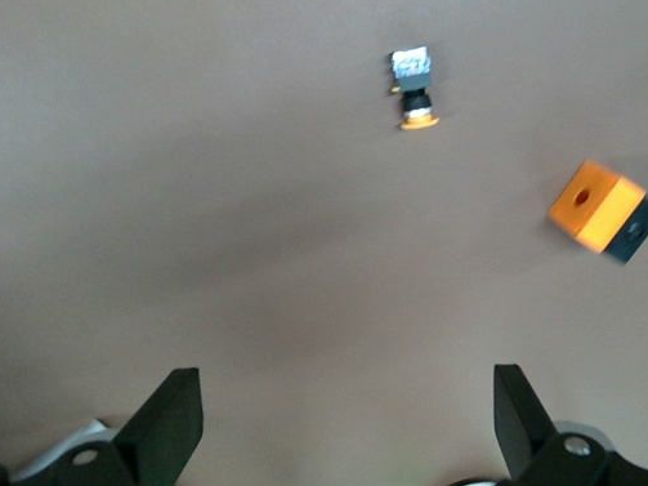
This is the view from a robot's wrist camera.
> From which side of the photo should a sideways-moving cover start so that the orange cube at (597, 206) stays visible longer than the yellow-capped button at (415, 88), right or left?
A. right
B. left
B.
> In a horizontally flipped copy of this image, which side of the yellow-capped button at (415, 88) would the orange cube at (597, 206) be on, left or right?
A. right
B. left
B.
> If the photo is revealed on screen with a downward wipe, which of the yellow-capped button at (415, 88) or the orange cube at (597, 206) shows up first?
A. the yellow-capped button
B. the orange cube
A.
